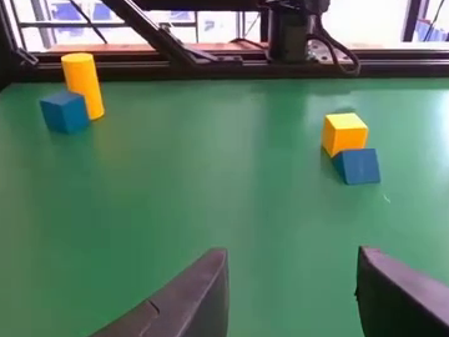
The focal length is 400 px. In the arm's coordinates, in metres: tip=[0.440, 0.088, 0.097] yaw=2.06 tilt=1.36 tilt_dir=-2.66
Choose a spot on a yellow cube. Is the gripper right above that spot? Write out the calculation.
Yellow cube: pixel (343, 126)
Where the gripper would land: below the image
Error right in the image ≈ 0.063 m
Error up in the image ≈ 0.236 m
Image right, in the arm's axes = (cos(yaw), sin(yaw)) = (cos(2.06), sin(2.06)) = (-0.470, 0.883)
Image up, in the arm's axes = (-sin(yaw), cos(yaw)) = (-0.883, -0.470)
Move = error right · image right + error up · image up = 0.063 · (-0.470, 0.883) + 0.236 · (-0.883, -0.470) = (-0.238, -0.055) m
Target = tip + move = (0.440, 0.088) + (-0.238, -0.055) = (0.202, 0.033) m
Distance to move = √((-0.238)² + (-0.055)²) = 0.244 m
Lined up (within 0.02 m)? 0.244 ≥ 0.02, so no
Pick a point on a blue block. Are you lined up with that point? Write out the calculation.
Blue block: pixel (354, 162)
Where the gripper would land: below the image
Error right in the image ≈ 0.069 m
Error up in the image ≈ 0.204 m
Image right, in the arm's axes = (cos(yaw), sin(yaw)) = (cos(2.06), sin(2.06)) = (-0.470, 0.883)
Image up, in the arm's axes = (-sin(yaw), cos(yaw)) = (-0.883, -0.470)
Move = error right · image right + error up · image up = 0.069 · (-0.470, 0.883) + 0.204 · (-0.883, -0.470) = (-0.213, -0.035) m
Target = tip + move = (0.440, 0.088) + (-0.213, -0.035) = (0.227, 0.053) m
Distance to move = √((-0.213)² + (-0.035)²) = 0.216 m
Lined up (within 0.02 m)? 0.216 ≥ 0.02, so no
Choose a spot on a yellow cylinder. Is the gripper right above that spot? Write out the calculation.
Yellow cylinder: pixel (77, 61)
Where the gripper would land: below the image
Error right in the image ≈ -0.179 m
Error up in the image ≈ 0.305 m
Image right, in the arm's axes = (cos(yaw), sin(yaw)) = (cos(2.06), sin(2.06)) = (-0.470, 0.883)
Image up, in the arm's axes = (-sin(yaw), cos(yaw)) = (-0.883, -0.470)
Move = error right · image right + error up · image up = -0.179 · (-0.470, 0.883) + 0.305 · (-0.883, -0.470) = (-0.185, -0.301) m
Target = tip + move = (0.440, 0.088) + (-0.185, -0.301) = (0.255, -0.213) m
Distance to move = √((-0.185)² + (-0.301)²) = 0.353 m
Lined up (within 0.02 m)? 0.353 ≥ 0.02, so no
